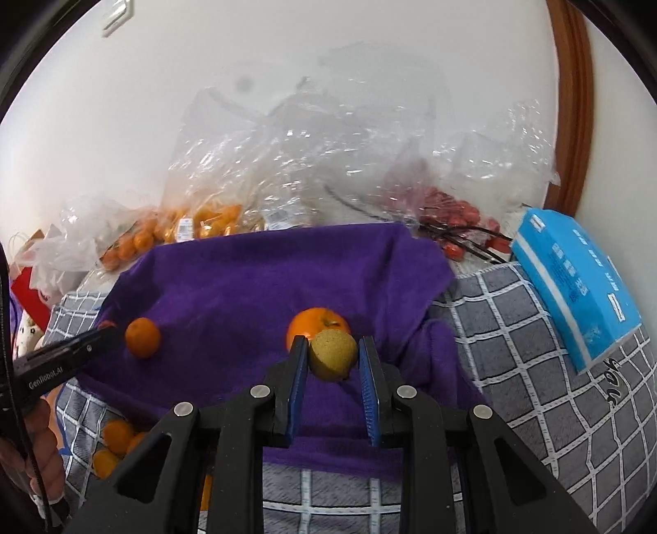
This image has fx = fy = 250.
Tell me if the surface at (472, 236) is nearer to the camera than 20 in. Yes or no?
yes

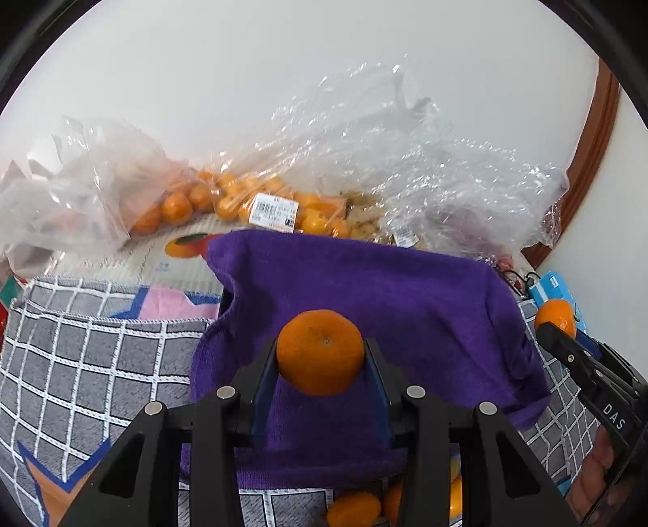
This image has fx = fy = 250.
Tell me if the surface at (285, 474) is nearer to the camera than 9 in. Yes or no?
yes

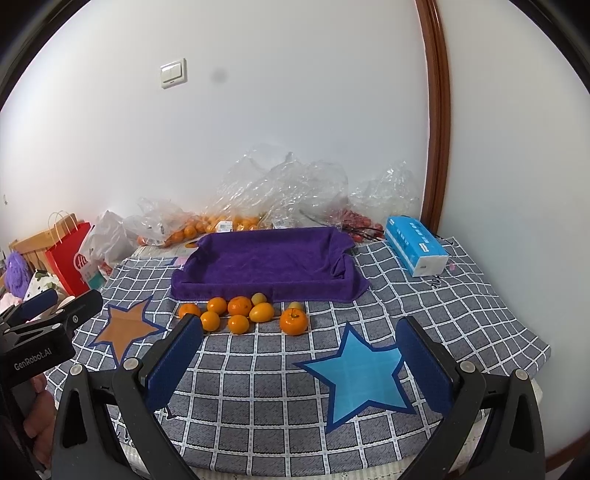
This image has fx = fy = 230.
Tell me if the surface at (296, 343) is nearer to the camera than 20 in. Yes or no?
yes

